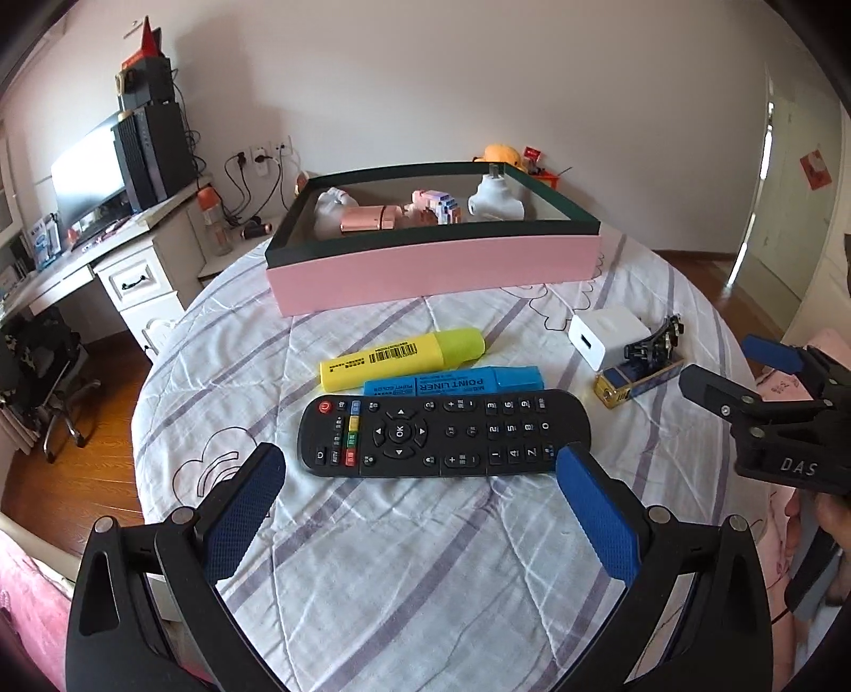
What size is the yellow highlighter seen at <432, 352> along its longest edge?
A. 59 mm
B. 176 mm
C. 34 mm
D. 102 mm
D
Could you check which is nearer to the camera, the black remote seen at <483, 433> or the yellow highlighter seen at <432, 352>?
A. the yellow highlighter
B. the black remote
B
